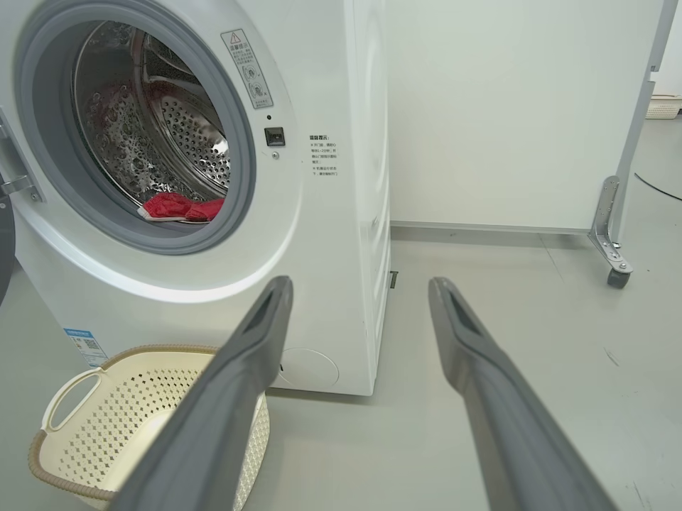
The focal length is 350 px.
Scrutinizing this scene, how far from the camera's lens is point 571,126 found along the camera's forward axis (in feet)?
2.659

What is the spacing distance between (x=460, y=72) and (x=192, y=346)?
80.5cm

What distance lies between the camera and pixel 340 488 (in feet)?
1.572

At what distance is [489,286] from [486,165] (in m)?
0.312

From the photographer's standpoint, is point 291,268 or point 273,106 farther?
point 291,268

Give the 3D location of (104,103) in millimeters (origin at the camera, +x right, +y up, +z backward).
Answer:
(-461, 297, -692)

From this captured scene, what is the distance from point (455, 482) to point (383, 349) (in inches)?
11.28

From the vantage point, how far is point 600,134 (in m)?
0.804

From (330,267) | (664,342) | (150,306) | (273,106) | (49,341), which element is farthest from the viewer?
(49,341)

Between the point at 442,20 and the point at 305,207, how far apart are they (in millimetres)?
623

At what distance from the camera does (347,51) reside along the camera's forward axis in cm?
33.9

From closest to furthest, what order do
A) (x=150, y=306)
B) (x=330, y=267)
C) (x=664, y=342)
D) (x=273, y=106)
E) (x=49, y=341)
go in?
(x=273, y=106) < (x=330, y=267) < (x=150, y=306) < (x=664, y=342) < (x=49, y=341)

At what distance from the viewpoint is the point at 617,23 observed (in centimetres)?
69.4

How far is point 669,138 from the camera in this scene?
181.8cm

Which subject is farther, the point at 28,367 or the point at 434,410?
the point at 28,367

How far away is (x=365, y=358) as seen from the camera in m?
0.540

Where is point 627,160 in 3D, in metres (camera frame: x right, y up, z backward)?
(0.685, 0.228, -0.817)

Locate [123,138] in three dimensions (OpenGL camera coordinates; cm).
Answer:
(-45.1, 24.3, -73.7)

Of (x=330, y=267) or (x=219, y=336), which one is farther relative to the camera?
(x=219, y=336)

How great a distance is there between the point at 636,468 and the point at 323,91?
0.663 m

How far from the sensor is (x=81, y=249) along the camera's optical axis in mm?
547

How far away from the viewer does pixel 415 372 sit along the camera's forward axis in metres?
0.657

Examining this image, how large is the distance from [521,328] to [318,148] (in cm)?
60.8
